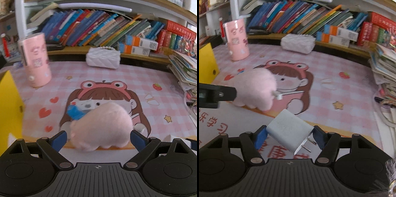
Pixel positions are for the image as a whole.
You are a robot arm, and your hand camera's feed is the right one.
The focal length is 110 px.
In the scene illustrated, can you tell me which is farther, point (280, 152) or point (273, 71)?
point (273, 71)

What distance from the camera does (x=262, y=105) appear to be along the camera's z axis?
7.69 inches

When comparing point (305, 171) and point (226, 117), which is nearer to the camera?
point (305, 171)

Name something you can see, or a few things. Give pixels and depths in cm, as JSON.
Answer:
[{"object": "white charger plug", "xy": [289, 130], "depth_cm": 12.8}]

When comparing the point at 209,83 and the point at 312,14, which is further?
the point at 312,14

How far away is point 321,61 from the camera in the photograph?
1.264ft

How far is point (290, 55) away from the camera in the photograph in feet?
1.337

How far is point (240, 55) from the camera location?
0.371m

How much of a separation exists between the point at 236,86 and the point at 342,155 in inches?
8.57

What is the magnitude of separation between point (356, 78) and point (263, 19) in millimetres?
548

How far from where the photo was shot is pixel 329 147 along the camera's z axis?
7.1 cm

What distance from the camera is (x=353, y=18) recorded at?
1.201ft

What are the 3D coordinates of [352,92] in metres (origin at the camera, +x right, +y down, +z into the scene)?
(0.147, -0.016, 0.276)

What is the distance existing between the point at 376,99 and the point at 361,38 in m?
0.315

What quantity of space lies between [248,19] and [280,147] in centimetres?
69.6

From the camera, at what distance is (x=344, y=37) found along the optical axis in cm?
39.4

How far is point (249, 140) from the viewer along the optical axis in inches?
3.02

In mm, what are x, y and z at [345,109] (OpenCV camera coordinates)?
(107, 24, 234)
